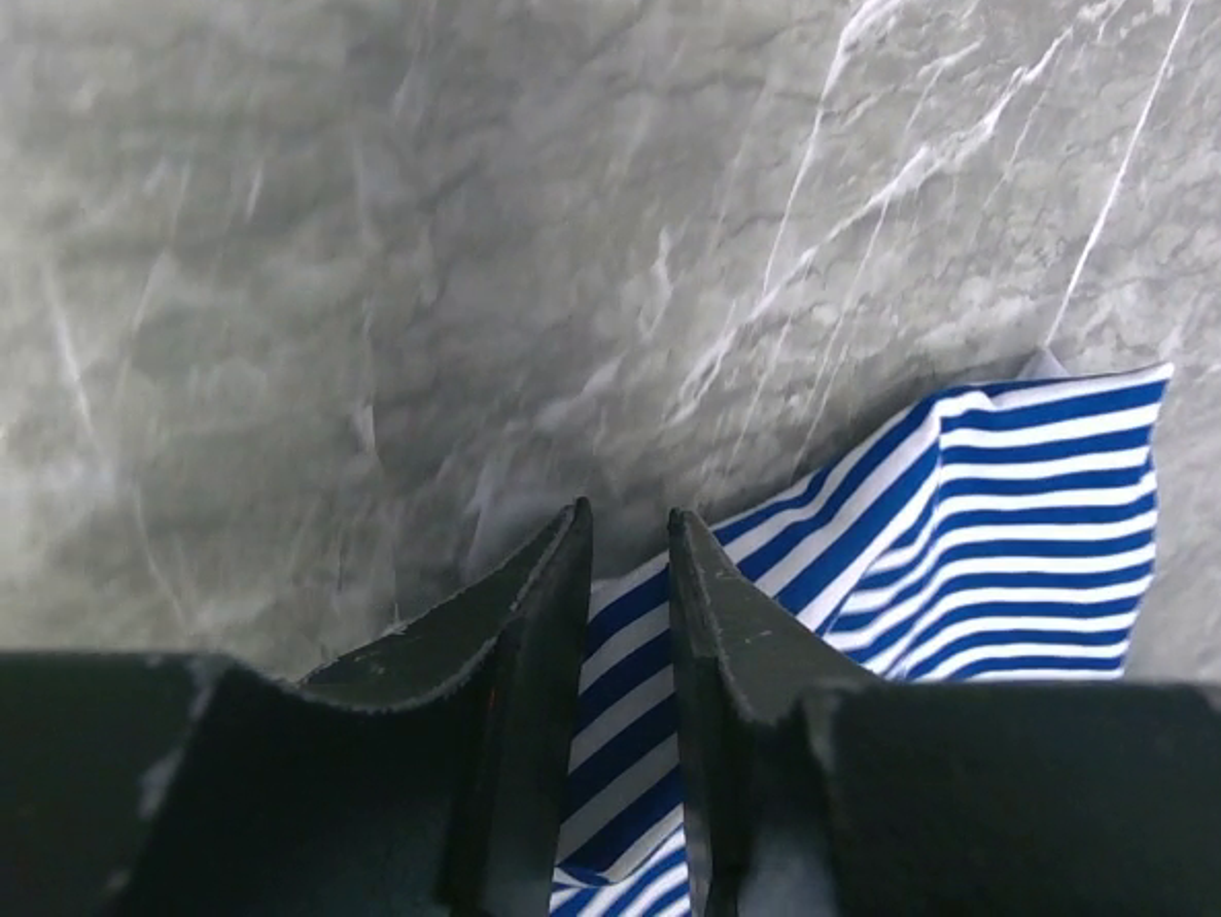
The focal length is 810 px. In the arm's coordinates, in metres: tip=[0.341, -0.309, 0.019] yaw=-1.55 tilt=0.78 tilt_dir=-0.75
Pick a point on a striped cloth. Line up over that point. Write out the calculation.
Striped cloth: at (977, 545)
Spot straight below the gripper: (603, 508)
Error right in the picture ~ 0.104 m
Error up in the picture ~ -0.032 m
Picture right, in the arm's axes = (cos(yaw), sin(yaw)) = (cos(-1.55), sin(-1.55)) = (0.021, -1.000)
Picture up, in the arm's axes = (-sin(yaw), cos(yaw)) = (1.000, 0.021)
Move = error right * picture right + error up * picture up = 0.104 * (0.021, -1.000) + (-0.032) * (1.000, 0.021) = (-0.030, -0.105) m
New position = tip + move = (0.341, -0.309) + (-0.030, -0.105) = (0.311, -0.414) m
Distance to move = sqrt((-0.030)**2 + (-0.105)**2) = 0.109 m
Lined up before the move (within 0.02 m)? 0.109 >= 0.02, so no
